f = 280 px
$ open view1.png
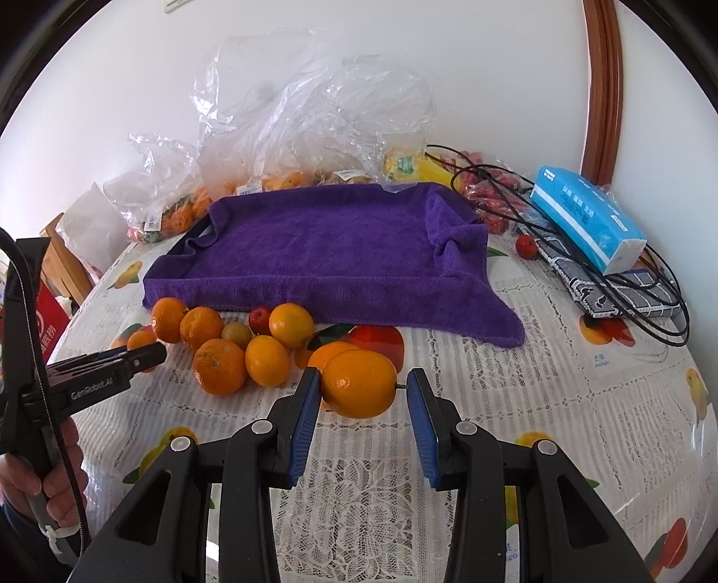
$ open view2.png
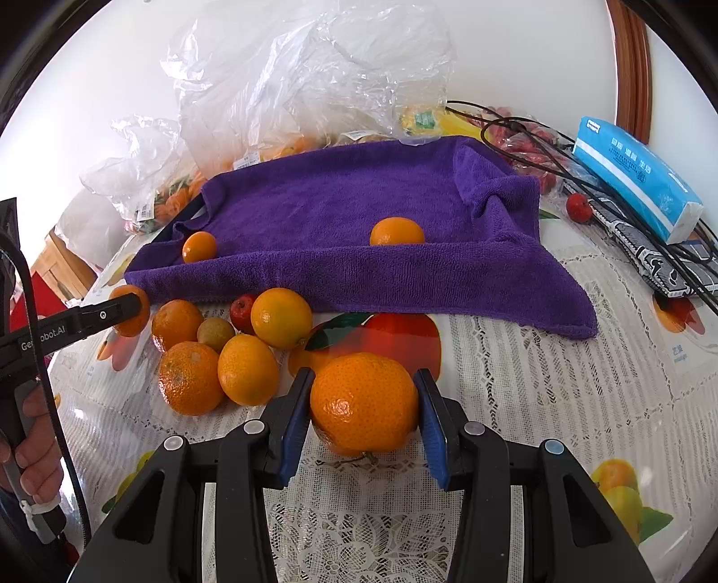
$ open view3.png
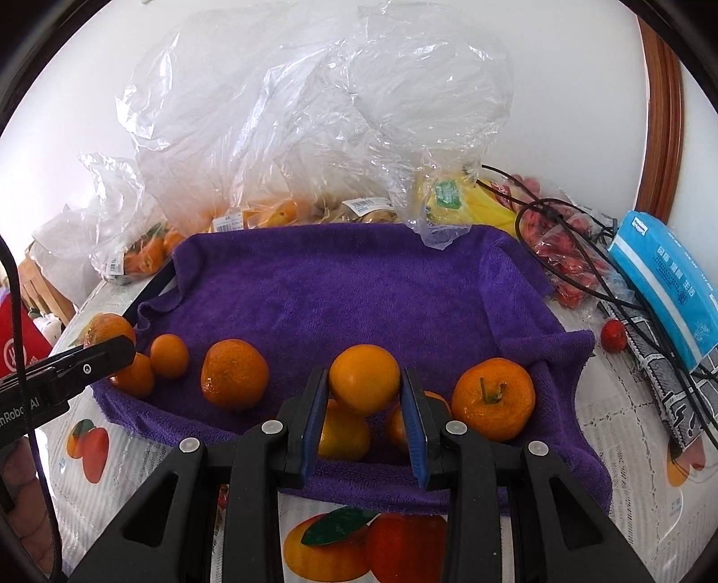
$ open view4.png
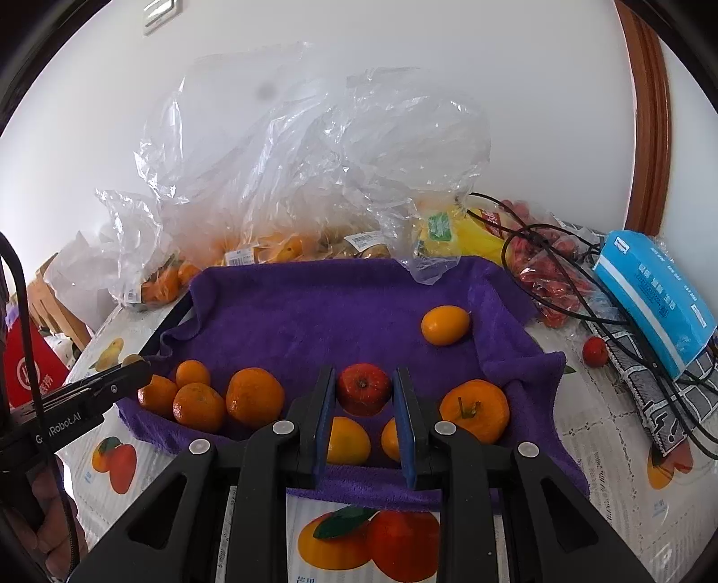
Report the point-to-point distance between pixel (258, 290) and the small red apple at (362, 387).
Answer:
240 mm
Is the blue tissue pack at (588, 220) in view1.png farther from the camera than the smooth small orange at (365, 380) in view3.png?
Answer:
yes
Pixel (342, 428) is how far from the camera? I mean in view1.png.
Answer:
162 mm
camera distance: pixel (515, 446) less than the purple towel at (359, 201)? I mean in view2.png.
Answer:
yes
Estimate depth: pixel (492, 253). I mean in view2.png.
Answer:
125 mm
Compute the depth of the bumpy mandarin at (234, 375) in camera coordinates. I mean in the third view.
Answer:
135 mm
